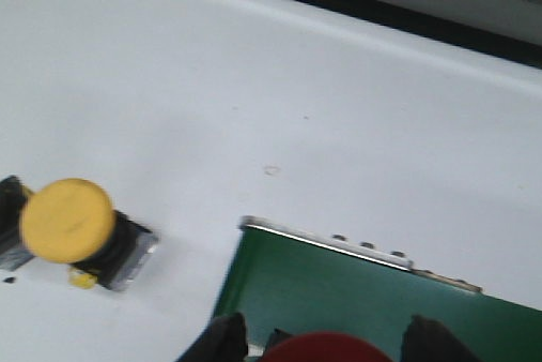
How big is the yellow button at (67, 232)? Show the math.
True size ≈ 3.7 cm
Edge pixels: (67, 179), (67, 262)
Apparent size = 262 - 179 = 83 px
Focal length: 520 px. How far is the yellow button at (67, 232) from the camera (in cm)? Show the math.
Depth = focal length × true size / apparent size = 520 × 3.7 / 83 = 23.2 cm
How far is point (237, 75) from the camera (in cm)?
33.1
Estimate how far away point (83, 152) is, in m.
0.312
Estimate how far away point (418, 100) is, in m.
0.331
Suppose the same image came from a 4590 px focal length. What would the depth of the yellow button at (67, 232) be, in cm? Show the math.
Depth = focal length × true size / apparent size = 4590 × 3.7 / 83 = 204.6 cm
